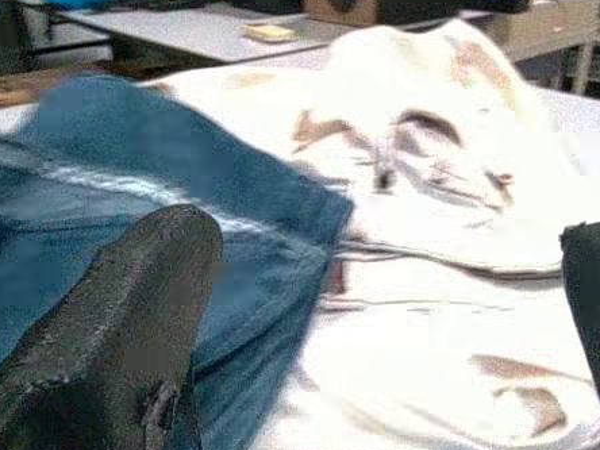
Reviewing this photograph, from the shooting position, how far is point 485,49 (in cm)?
46.4

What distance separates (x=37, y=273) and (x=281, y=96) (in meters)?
0.23

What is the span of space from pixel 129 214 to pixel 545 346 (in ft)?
0.69

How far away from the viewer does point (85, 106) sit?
0.34 metres

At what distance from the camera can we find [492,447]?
20.6cm

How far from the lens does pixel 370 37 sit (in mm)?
404

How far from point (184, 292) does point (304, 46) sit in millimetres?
883

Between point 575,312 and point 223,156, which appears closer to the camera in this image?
point 575,312

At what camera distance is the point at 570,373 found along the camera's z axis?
21.0 centimetres

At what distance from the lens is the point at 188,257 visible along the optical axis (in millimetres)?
90

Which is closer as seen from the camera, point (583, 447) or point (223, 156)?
point (583, 447)

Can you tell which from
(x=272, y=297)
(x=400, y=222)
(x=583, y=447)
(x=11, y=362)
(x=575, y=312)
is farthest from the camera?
(x=400, y=222)

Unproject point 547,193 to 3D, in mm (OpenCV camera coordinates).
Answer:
(166, -21, 355)

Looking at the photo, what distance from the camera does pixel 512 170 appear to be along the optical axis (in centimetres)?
38.0

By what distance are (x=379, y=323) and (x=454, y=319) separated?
3.6 cm

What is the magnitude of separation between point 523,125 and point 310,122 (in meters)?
0.19

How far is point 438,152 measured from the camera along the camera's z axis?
32.5 cm

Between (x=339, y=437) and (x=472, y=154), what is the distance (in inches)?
8.10

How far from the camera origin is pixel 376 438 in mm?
220

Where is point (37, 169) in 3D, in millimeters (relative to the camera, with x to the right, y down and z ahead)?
(-135, -29, 293)

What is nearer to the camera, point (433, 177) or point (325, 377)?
point (325, 377)

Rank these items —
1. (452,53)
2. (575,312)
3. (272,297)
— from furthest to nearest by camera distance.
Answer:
(452,53) > (272,297) > (575,312)

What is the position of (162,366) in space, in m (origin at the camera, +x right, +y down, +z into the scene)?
(-0.019, 0.020, 0.080)
